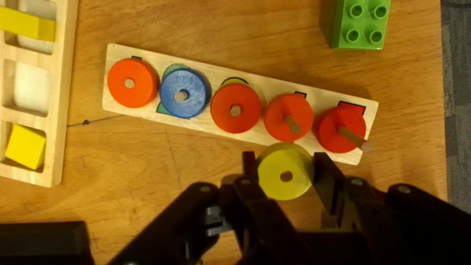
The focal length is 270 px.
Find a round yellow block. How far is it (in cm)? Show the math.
Pixel: (274, 183)
Opposite edges: (284, 142), (286, 200)
Size in the image = sqrt((286 - 284)^2 + (200 - 142)^2) = 58 px
Physical size ≈ 3.5 cm
Depth = focal length * physical size / size in the image = 270 * 3.5 / 58 = 16.3 cm
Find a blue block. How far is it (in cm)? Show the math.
Pixel: (176, 106)
Opposite edges: (179, 117), (191, 69)
Size in the image = sqrt((191 - 179)^2 + (117 - 69)^2) = 49 px
Physical size ≈ 3.9 cm
Depth = focal length * physical size / size in the image = 270 * 3.9 / 49 = 21.5 cm
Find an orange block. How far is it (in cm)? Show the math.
Pixel: (132, 94)
Opposite edges: (108, 74), (157, 91)
Size in the image = sqrt((157 - 108)^2 + (91 - 74)^2) = 52 px
Physical size ≈ 3.9 cm
Depth = focal length * physical size / size in the image = 270 * 3.9 / 52 = 20.2 cm
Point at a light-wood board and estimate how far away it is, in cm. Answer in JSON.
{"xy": [253, 136], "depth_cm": 21.8}
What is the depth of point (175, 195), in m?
0.248
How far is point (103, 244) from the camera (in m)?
0.264
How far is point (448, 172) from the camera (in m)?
1.112
